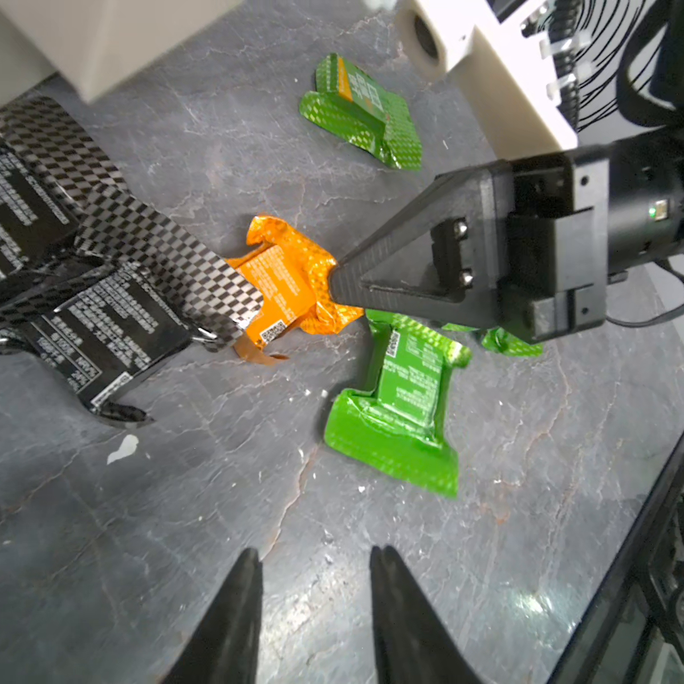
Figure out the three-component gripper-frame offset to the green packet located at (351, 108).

right 2.3 cm, up 10.4 cm, forward 21.7 cm

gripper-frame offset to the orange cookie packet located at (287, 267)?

left 1.3 cm, up 3.9 cm, forward 10.9 cm

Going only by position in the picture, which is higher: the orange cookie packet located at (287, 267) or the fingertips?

the orange cookie packet located at (287, 267)

